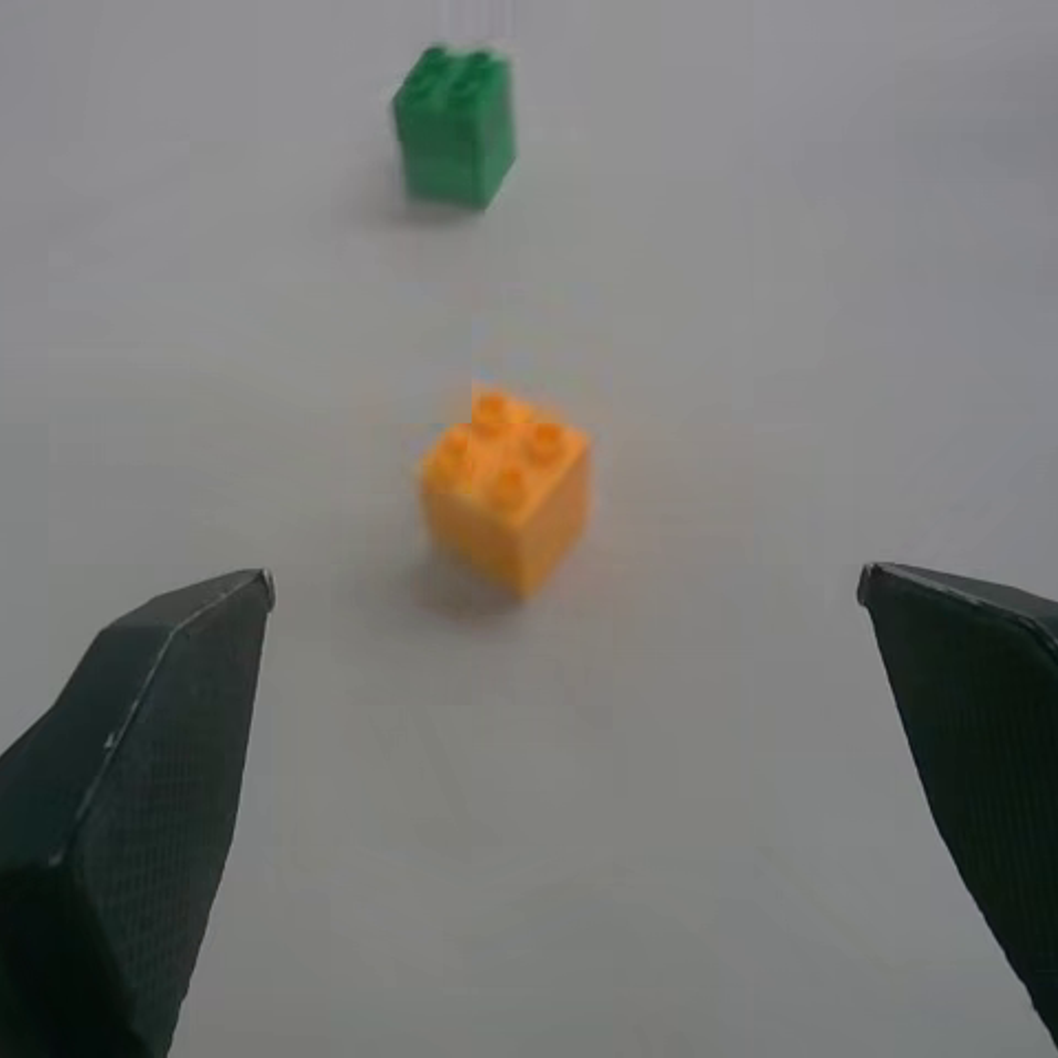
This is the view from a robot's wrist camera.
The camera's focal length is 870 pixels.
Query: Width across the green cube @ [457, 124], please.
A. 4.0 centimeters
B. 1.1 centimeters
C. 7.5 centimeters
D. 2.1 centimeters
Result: A.
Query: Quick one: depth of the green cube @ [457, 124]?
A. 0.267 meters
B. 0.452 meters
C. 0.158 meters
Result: A.
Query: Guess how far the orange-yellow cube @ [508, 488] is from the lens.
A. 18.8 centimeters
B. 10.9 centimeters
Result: A.
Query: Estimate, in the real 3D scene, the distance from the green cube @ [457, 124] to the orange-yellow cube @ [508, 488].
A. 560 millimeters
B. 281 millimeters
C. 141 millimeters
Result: C.
